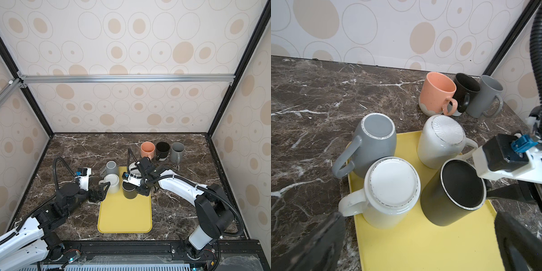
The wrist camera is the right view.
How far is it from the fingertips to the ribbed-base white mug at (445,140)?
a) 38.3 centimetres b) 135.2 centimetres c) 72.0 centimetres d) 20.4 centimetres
d
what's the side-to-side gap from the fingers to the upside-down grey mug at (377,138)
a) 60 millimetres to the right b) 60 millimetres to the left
b
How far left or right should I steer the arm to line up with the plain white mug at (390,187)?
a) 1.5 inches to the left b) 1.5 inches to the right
a
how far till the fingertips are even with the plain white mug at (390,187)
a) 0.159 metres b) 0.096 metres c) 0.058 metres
b
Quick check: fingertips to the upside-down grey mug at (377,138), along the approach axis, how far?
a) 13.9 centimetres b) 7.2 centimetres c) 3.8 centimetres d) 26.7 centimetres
a
